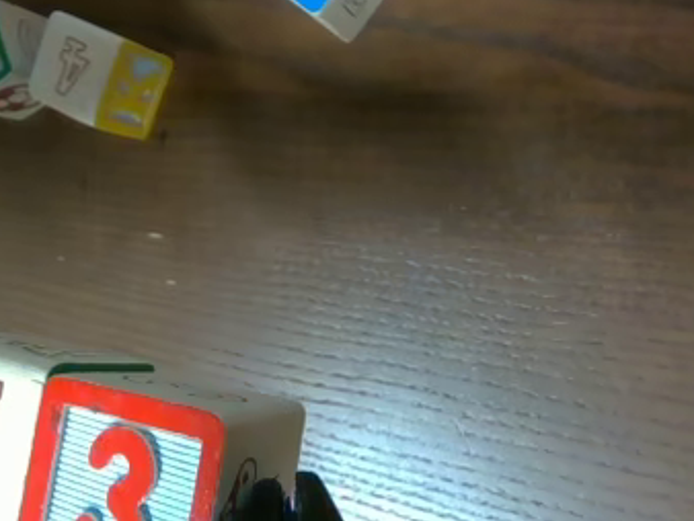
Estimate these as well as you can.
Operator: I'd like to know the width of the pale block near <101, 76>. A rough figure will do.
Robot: 4 cm
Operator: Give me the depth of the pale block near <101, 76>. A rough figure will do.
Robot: 21 cm
